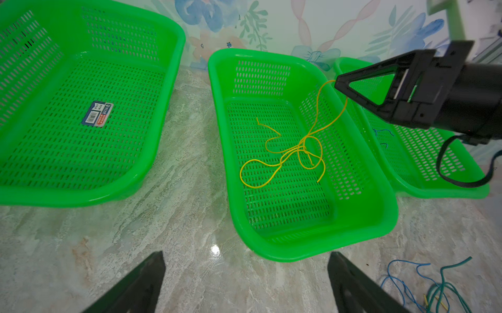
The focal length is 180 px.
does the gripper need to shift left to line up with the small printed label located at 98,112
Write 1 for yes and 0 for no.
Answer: 1
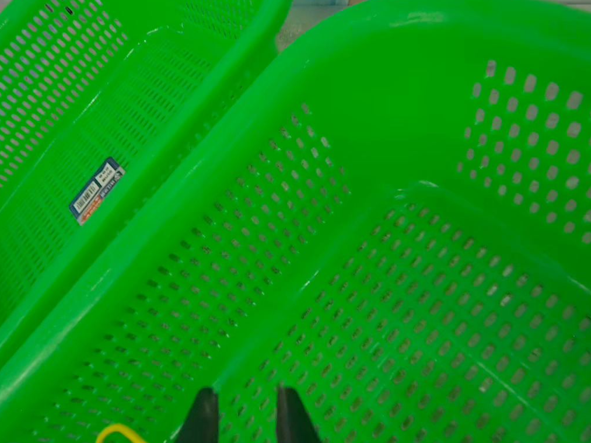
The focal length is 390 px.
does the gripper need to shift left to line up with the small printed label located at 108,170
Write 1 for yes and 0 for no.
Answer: 1
